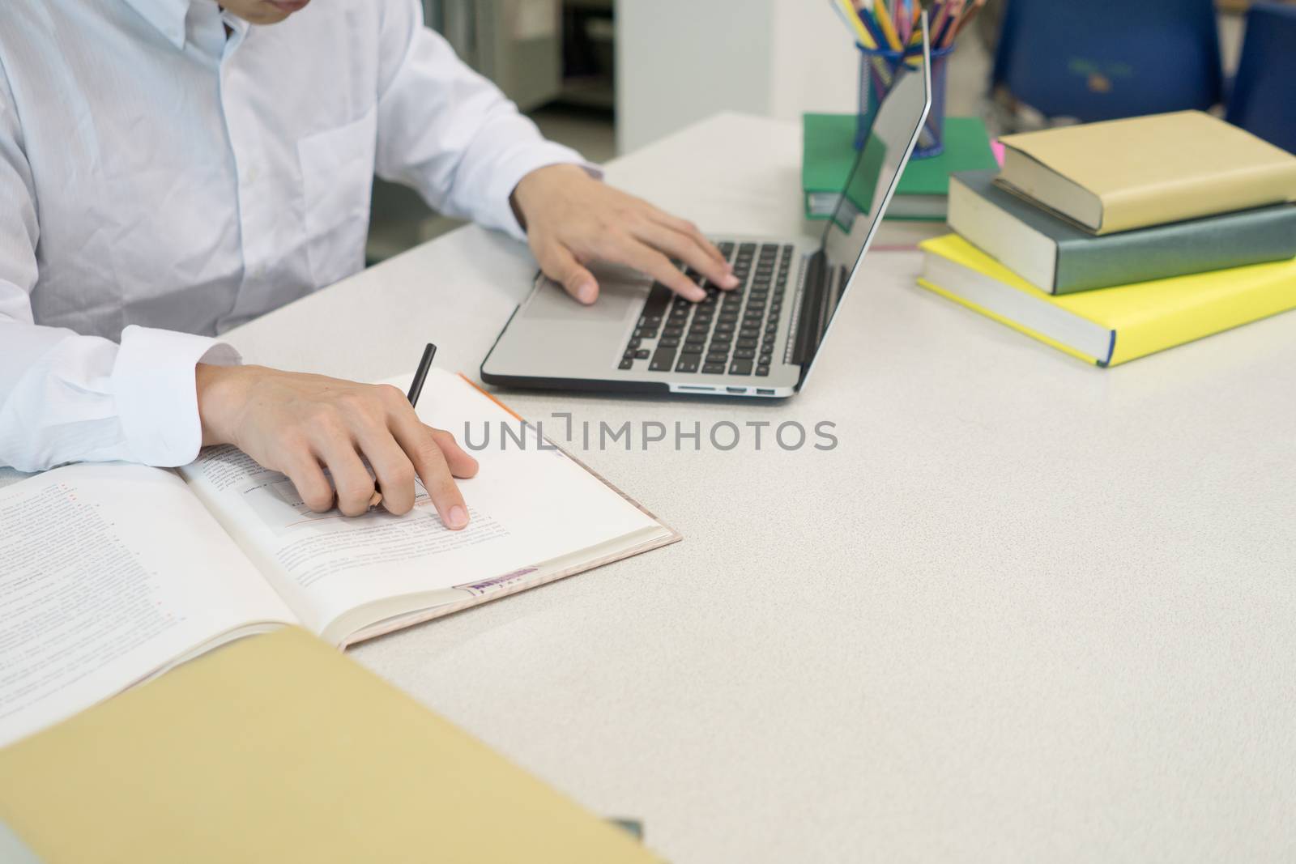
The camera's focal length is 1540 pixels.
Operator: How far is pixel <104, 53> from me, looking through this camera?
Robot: About 37.6 inches
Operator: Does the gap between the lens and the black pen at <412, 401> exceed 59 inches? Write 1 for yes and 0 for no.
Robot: 0
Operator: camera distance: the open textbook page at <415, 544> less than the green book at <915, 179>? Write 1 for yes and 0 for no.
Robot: 1
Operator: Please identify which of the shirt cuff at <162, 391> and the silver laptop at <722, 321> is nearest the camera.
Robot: The shirt cuff
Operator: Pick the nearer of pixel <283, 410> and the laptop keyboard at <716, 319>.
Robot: Pixel <283, 410>
